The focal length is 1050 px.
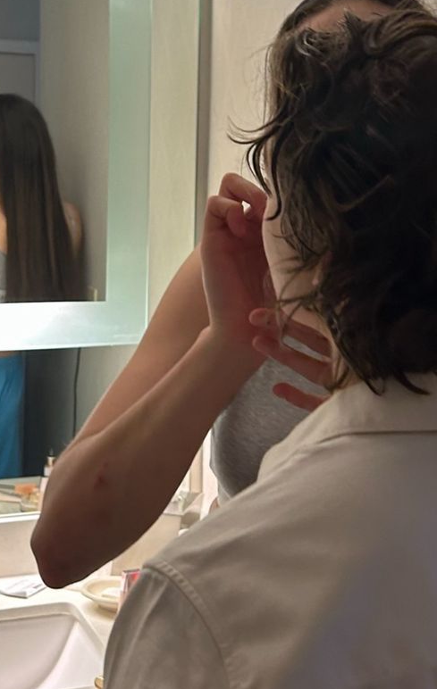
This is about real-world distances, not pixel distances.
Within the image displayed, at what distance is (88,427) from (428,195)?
0.58 meters

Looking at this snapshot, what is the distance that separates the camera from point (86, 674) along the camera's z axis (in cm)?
171

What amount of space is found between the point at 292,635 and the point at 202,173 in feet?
5.39

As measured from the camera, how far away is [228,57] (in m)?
1.89

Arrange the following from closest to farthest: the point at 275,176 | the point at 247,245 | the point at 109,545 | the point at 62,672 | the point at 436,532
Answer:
1. the point at 436,532
2. the point at 275,176
3. the point at 247,245
4. the point at 109,545
5. the point at 62,672

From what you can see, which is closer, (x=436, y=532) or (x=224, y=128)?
(x=436, y=532)

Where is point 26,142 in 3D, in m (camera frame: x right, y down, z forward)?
(-0.35, -0.36, 1.88)

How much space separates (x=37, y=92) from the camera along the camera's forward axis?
1.87 meters

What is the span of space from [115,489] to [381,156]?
50 cm

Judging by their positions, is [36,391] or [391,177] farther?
[36,391]

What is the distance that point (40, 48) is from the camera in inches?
72.9

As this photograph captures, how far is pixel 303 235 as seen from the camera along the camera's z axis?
507 mm

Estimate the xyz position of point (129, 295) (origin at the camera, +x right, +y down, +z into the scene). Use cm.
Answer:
(-17, -9, 199)

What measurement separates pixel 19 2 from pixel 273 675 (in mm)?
1615

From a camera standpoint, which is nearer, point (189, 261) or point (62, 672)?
point (189, 261)

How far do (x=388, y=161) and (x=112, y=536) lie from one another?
540mm

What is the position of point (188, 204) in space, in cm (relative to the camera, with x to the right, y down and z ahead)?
(-6, -27, 201)

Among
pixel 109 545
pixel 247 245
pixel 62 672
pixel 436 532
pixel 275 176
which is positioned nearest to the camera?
pixel 436 532

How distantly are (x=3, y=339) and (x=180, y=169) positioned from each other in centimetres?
47

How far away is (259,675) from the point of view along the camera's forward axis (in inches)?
17.3

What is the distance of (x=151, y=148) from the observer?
1.99 metres

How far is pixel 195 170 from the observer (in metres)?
2.01

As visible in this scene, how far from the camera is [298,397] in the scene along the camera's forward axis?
70cm
